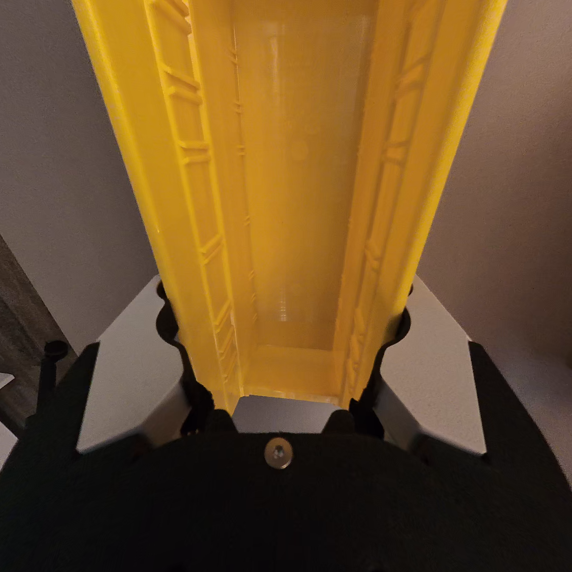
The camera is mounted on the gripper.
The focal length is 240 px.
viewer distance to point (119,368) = 73 millimetres
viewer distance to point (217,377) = 161 millimetres
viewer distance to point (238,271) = 172 millimetres
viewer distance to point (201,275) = 124 millimetres
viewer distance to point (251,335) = 221 millimetres
